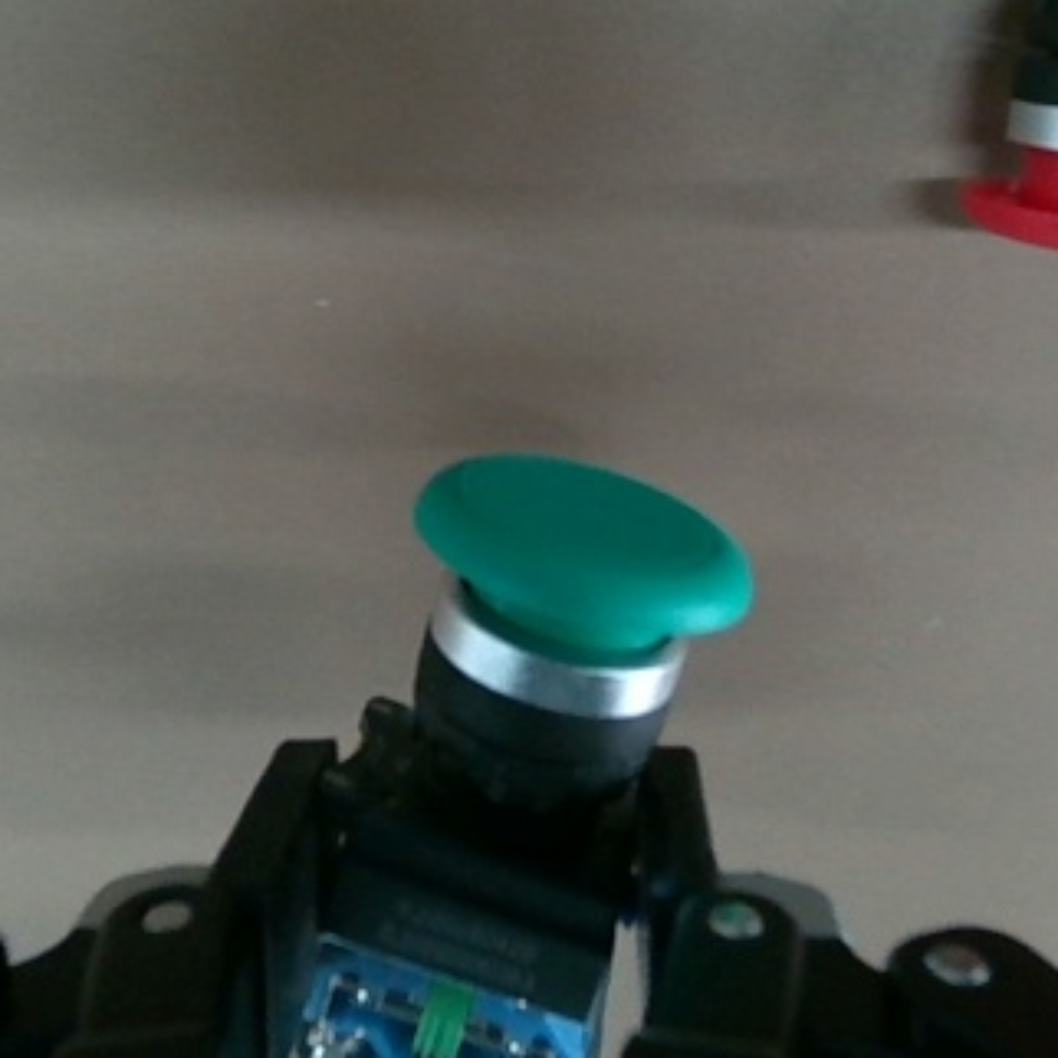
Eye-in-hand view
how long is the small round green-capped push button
~4.0cm.
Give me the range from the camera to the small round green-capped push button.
~14.4cm.
